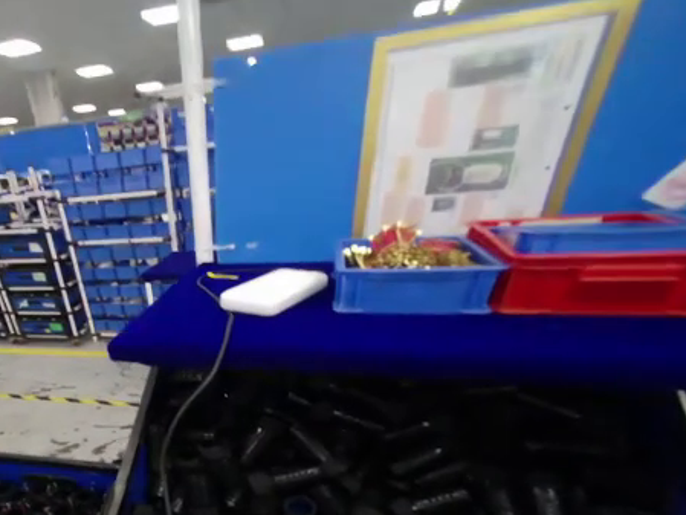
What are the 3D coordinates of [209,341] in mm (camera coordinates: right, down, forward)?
(-171, 143, 652)

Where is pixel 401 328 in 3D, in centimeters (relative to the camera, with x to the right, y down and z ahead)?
(7.5, 12.2, 69.8)

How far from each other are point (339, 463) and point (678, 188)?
59.1 centimetres

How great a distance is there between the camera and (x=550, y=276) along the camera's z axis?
1.806ft

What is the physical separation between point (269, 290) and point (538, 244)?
24.4 centimetres

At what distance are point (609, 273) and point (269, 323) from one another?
352 millimetres

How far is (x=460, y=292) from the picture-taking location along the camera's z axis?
55.3 centimetres

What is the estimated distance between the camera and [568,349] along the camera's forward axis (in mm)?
687

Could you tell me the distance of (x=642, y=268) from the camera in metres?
0.546

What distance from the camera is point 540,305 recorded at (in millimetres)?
566

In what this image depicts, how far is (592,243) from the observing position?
0.556 metres

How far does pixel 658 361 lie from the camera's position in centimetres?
68.8

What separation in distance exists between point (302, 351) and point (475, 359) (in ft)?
0.677

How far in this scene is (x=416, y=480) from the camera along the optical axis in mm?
632

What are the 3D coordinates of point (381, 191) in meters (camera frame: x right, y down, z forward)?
(0.040, -0.111, 0.779)

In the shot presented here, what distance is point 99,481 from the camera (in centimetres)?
64.3

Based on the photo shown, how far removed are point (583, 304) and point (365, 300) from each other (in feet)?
0.615
